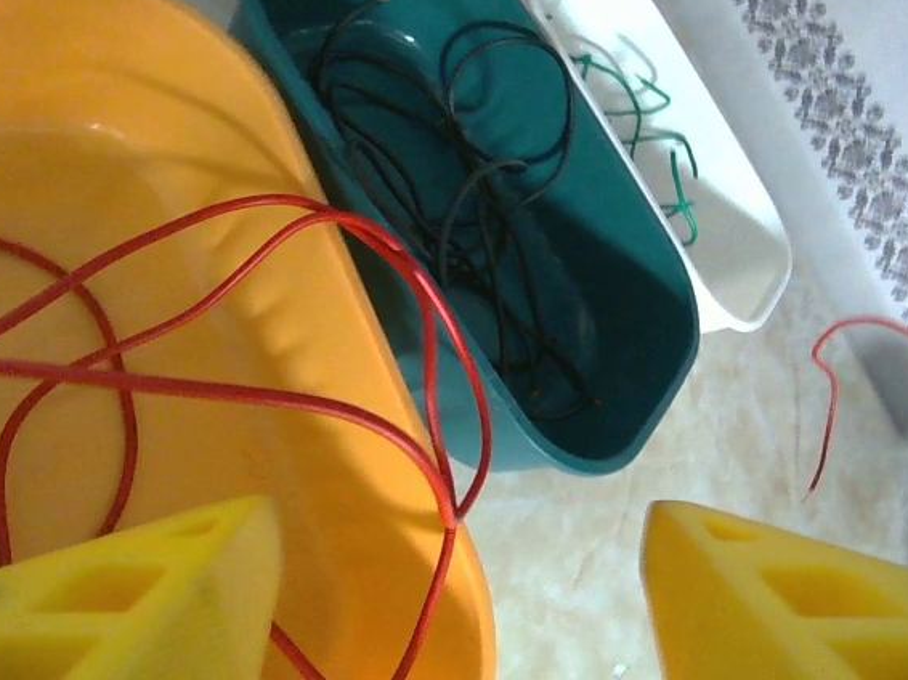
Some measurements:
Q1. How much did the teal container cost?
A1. The photo can't show what the container cost.

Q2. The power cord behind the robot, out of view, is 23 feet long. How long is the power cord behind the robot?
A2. 23 feet

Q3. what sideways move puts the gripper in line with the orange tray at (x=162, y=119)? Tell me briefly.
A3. 10.3 cm left or so.

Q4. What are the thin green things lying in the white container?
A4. They look like short pieces of green wire.

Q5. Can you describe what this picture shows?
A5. Seen between two yellow gripper fingers, orange, teal and white containers hold red, black and green wires, with a loose red wire lying outside them.

